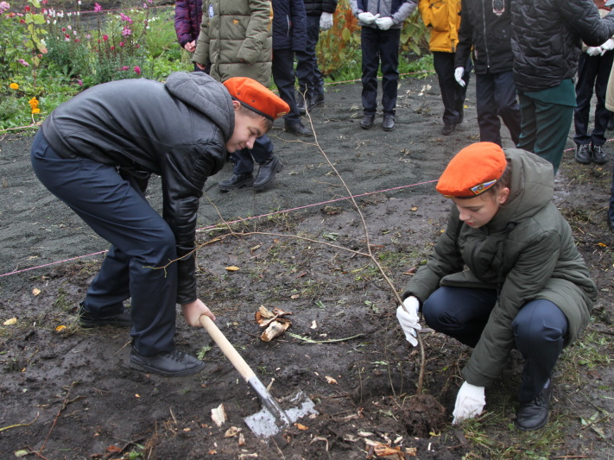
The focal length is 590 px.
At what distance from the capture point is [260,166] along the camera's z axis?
4980 mm

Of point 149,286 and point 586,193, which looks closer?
point 149,286

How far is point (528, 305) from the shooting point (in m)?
2.33

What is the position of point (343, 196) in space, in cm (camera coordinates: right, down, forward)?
(30, -28, 483)

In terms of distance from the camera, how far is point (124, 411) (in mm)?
2630

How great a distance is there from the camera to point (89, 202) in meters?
2.55

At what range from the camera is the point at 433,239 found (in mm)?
4059

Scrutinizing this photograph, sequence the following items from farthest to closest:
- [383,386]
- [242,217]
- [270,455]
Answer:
[242,217] → [383,386] → [270,455]

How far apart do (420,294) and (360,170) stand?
2772 mm

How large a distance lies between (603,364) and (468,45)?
3.48 meters

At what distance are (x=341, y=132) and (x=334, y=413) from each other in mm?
4303

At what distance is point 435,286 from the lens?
2.73 m

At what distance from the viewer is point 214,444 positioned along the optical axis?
2.37m

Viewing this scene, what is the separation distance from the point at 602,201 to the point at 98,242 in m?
3.83

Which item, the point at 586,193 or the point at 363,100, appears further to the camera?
the point at 363,100

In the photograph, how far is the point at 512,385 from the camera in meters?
2.72

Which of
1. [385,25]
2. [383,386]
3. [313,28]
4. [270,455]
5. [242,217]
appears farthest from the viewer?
[313,28]

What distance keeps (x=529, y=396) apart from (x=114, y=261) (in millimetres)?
2051

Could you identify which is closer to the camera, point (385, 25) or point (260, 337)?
point (260, 337)

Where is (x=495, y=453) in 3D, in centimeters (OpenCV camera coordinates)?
(74, 88, 230)

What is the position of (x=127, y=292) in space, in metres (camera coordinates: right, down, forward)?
(-0.95, 0.33, 3.14)

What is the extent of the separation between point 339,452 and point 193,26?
4.87m

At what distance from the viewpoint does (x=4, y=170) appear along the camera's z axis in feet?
17.8
